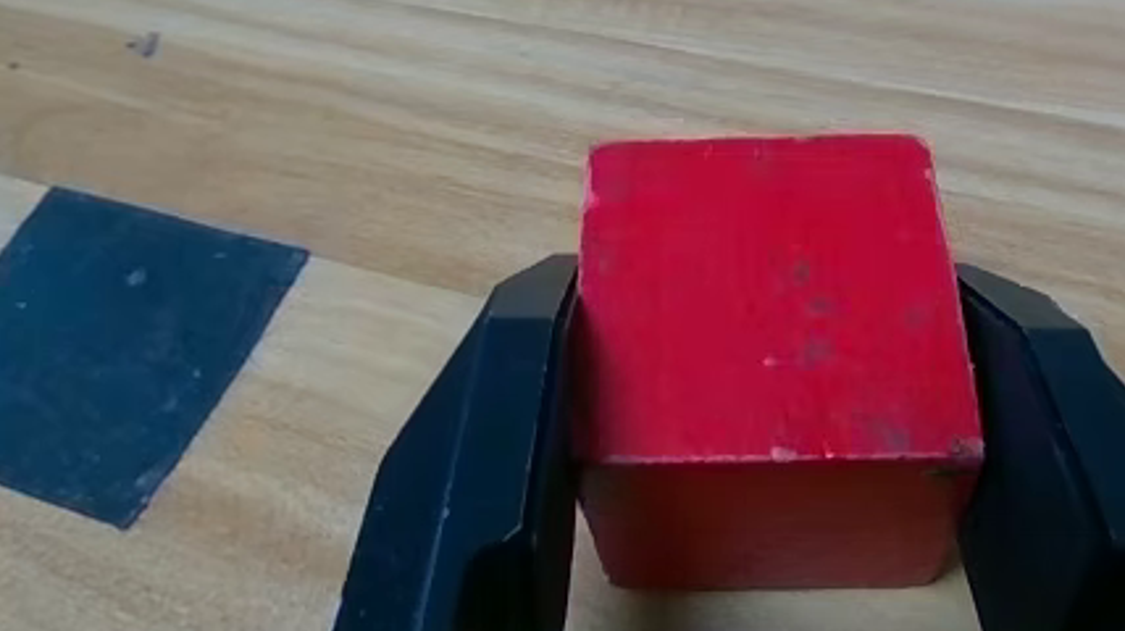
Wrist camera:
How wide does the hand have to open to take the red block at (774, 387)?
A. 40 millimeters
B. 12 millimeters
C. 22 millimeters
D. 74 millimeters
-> A. 40 millimeters
